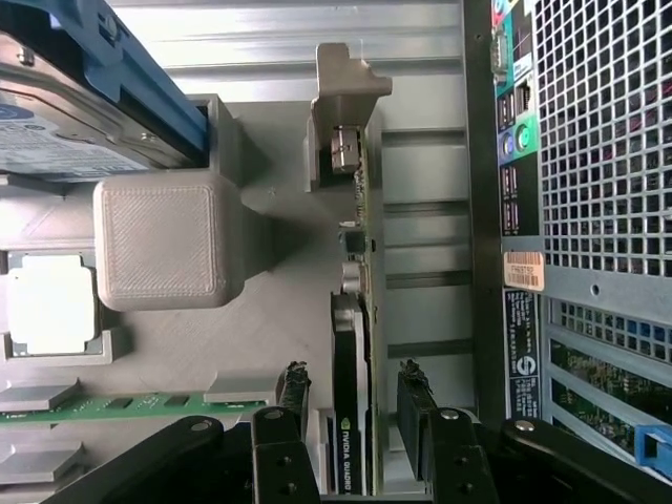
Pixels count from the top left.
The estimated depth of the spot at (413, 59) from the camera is 9.0 inches.
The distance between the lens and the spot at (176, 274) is 3.3 inches.
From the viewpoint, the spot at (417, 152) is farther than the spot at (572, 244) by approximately 2.9 inches.
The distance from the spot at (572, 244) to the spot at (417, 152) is 4.0 inches.
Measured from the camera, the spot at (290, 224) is 8.8 inches away.
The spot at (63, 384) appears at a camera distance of 8.7 inches.
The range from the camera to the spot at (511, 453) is 3.7 inches.
